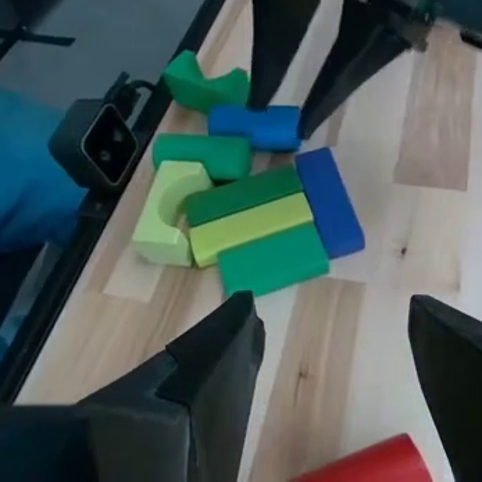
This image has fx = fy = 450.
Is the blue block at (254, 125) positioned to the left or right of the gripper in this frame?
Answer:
Left.
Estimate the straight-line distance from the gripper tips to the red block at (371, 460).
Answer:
117 mm.
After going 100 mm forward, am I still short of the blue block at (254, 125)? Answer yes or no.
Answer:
Yes.
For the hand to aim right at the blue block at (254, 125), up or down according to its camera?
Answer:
Up.
